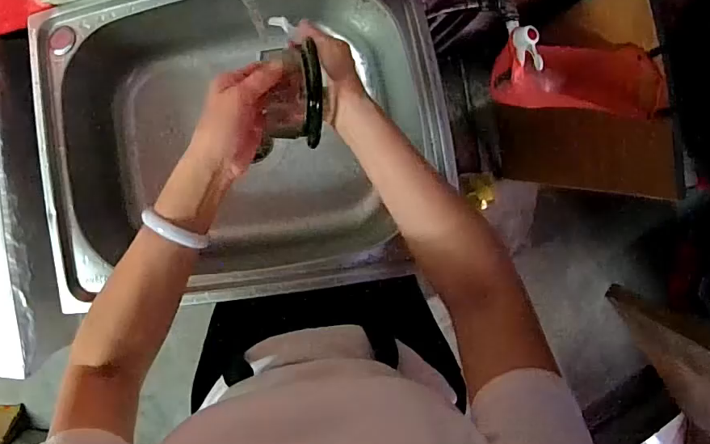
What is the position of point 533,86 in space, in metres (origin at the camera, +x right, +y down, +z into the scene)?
(0.316, -0.213, 0.785)

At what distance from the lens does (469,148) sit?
1342 mm

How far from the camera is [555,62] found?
798mm

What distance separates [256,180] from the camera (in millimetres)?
729

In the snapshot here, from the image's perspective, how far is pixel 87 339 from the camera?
35.9 centimetres

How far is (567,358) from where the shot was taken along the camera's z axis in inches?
56.66

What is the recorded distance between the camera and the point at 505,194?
1.352 meters

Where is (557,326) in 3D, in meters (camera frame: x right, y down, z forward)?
(0.639, 0.317, 1.414)

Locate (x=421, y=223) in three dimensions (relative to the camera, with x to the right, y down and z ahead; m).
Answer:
(0.058, 0.002, 0.425)

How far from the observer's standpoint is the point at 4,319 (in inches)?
21.19

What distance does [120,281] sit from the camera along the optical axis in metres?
0.377

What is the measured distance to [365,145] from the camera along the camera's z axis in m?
0.442

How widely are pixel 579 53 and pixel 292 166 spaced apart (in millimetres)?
571
